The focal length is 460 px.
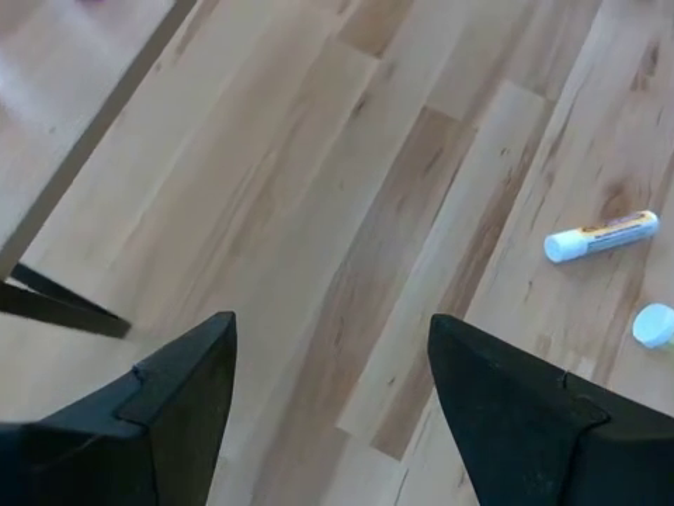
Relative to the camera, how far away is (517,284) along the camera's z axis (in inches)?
12.23

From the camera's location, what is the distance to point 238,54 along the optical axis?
0.337m

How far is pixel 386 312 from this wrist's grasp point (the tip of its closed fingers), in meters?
0.192

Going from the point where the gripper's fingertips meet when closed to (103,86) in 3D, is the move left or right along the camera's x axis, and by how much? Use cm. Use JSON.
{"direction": "left", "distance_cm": 8.8}

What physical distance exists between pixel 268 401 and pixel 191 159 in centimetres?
17.2

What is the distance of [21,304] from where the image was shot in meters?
0.163

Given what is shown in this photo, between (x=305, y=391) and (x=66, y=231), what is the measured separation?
19.1 cm

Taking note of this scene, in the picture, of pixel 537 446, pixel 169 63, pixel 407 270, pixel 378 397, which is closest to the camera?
pixel 537 446

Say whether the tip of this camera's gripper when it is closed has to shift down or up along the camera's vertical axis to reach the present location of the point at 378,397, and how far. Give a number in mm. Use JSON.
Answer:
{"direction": "down", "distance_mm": 70}

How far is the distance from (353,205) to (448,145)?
3.29 inches

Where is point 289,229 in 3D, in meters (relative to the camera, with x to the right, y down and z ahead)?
(-0.032, -0.016, 0.306)

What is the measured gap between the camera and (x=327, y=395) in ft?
0.925

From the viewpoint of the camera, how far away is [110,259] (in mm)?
290

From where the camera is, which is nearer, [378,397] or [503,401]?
[503,401]

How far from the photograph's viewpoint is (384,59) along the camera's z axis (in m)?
0.346

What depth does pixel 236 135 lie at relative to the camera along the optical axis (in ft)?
1.051

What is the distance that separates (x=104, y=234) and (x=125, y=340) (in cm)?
7.4

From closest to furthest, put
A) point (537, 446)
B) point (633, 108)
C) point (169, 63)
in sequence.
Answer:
1. point (537, 446)
2. point (169, 63)
3. point (633, 108)

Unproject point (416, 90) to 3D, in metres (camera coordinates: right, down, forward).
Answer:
(0.058, -0.120, 0.342)

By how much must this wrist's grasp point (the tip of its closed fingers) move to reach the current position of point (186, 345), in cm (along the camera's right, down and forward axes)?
(-2.9, -0.3, -2.7)

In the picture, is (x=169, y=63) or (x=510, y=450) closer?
(x=510, y=450)

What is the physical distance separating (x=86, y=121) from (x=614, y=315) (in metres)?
0.325

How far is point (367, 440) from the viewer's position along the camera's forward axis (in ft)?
0.911

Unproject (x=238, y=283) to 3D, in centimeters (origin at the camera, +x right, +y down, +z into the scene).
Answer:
(-6.5, 2.0, 29.4)

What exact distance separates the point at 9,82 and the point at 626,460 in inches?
8.12

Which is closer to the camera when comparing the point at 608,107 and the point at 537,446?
the point at 537,446

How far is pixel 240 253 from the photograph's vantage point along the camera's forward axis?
29.9 cm
